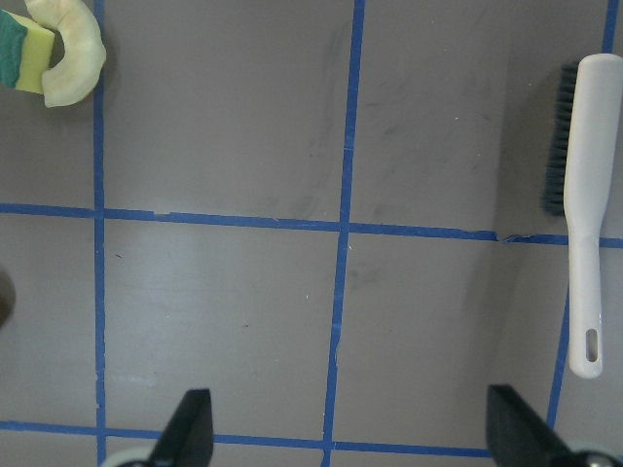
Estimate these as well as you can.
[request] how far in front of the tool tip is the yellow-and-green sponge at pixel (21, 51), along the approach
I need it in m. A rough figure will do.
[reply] 0.25 metres
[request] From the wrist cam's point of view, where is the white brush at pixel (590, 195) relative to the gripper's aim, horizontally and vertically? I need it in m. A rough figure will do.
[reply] 0.22 metres right / 0.07 metres up
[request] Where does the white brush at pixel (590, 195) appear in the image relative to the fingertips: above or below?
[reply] Above
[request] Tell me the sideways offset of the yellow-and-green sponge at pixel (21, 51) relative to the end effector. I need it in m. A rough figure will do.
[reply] 0.27 metres left
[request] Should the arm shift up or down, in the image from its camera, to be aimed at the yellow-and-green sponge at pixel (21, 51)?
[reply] Up
